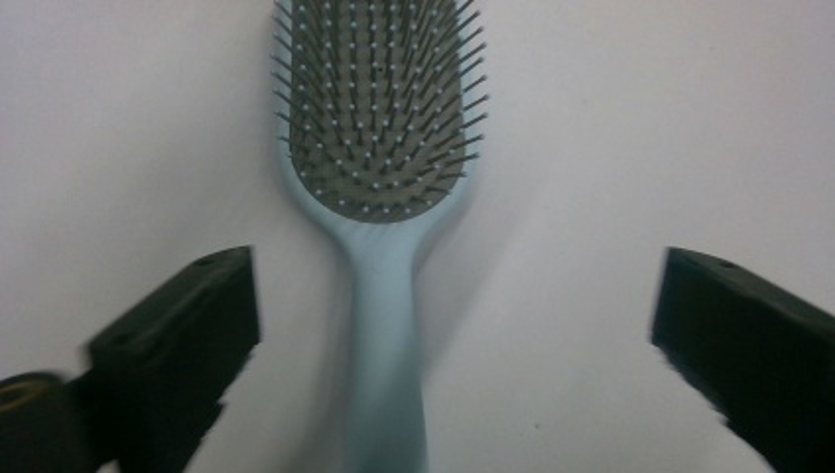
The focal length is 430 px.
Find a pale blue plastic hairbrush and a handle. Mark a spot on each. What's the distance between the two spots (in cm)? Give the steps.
Pale blue plastic hairbrush: at (379, 60), depth ≈ 14.3 cm
Handle: at (386, 428), depth ≈ 13.2 cm
Offset in the image plane ≈ 11.9 cm
Depth offset = 14.3 - 13.2 = 1.1 cm
Straight-line distance = sqrt(offset in the image plane^2 + depth offset^2) = sqrt(11.9^2 + 1.1^2) = 12.0 cm
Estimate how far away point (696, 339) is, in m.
0.079
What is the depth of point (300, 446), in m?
0.151
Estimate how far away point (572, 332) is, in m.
0.170
